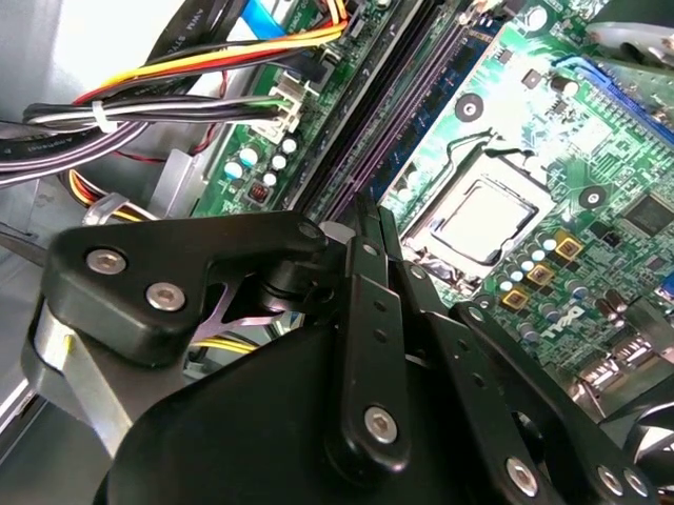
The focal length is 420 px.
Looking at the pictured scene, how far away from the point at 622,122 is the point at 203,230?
179mm

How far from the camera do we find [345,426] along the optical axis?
61 mm

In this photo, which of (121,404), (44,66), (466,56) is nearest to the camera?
(121,404)

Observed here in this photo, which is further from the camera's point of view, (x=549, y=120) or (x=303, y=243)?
(x=549, y=120)

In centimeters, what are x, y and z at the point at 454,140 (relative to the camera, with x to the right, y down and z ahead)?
(5.1, -4.8, 18.0)

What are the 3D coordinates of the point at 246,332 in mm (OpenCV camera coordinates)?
(-48, 45, 225)

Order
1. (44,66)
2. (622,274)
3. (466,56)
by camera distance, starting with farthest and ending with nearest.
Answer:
(622,274) → (44,66) → (466,56)

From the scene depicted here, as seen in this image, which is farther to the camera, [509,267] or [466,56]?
[509,267]

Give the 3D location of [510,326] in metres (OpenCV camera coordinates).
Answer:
(0.099, 0.044, 0.235)

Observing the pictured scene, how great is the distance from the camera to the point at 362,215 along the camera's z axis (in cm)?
15.0

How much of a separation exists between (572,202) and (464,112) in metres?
0.070

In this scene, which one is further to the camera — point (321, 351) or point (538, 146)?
point (538, 146)

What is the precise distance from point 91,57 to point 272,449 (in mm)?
196

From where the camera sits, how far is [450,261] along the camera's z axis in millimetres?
208

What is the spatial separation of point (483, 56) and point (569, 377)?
0.198m

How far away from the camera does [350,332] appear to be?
81 mm

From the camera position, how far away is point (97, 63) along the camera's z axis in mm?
185

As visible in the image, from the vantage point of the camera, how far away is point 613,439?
7.57 inches

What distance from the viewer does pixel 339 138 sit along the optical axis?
176 millimetres

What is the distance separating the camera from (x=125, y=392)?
0.216 feet

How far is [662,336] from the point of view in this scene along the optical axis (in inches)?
8.27

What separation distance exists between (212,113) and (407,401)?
0.349ft

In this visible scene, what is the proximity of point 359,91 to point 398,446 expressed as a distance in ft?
0.420
